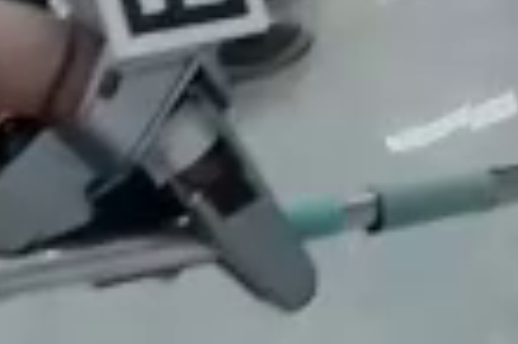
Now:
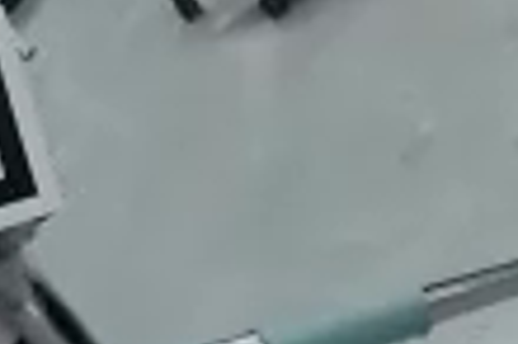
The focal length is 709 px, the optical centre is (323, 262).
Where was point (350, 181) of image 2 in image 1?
[210, 304]
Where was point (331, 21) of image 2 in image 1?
hidden
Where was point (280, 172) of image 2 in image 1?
[148, 299]
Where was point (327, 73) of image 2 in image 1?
hidden
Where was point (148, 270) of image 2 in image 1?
out of view
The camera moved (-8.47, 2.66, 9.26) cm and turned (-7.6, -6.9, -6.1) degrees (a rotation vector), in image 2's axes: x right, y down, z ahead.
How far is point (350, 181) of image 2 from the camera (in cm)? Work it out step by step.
In image 1: (210, 304)
Lens distortion: small
Corrected for the turn = (210, 304) rotated by (7.6, 6.9, 6.1) degrees = (297, 202)
Shift in x = 297 - 350 = -53 px
Pixels from centre = 297 - 323 = -26 px
Depth = (focal length * move right - pixels from centre * move ahead) / shift = (709 * (-8.47) - (-26) * 9.26) / (-53) = (-6005.23 - (-240.76)) / (-53) = -5764.47 / (-53) = 108.8 cm
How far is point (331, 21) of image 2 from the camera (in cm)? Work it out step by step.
In image 1: hidden, so can't triangulate
Depth: about 136.1 cm
